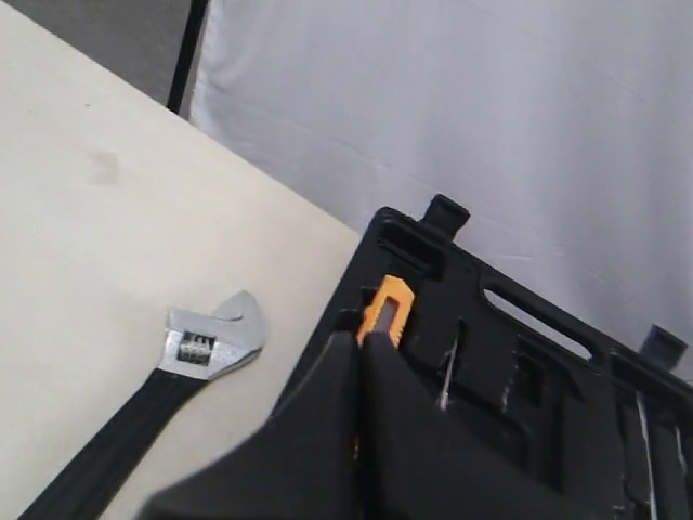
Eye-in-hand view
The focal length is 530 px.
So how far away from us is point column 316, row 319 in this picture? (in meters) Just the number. 0.318
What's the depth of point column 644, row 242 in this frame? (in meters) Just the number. 0.765
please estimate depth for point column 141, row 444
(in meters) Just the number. 0.228
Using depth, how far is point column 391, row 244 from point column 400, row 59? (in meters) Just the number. 0.449
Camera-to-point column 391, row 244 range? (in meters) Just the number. 0.373
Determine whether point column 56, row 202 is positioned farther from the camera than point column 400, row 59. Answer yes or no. No.
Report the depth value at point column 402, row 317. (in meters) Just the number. 0.317
